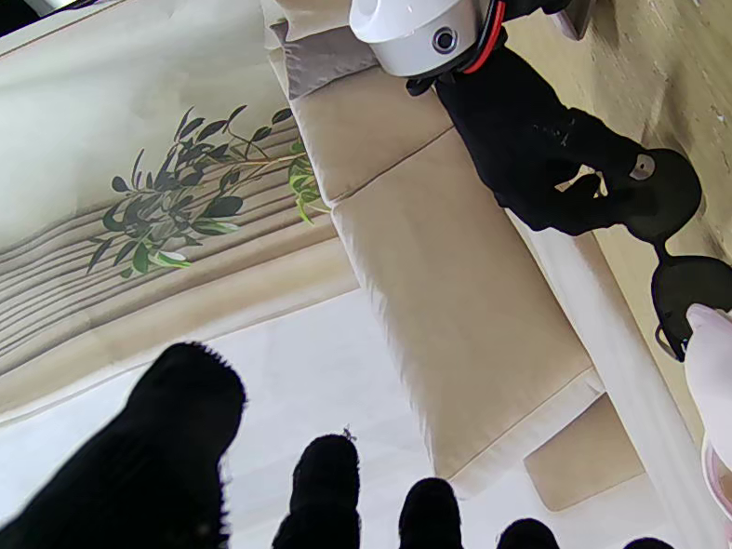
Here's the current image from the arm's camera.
depth at the pale fabric @ (587, 459) ... 54.7 centimetres
the pale fabric @ (587, 459) width across ... 7.4 centimetres
real length of the pale fabric @ (587, 459) ... 11.4 centimetres
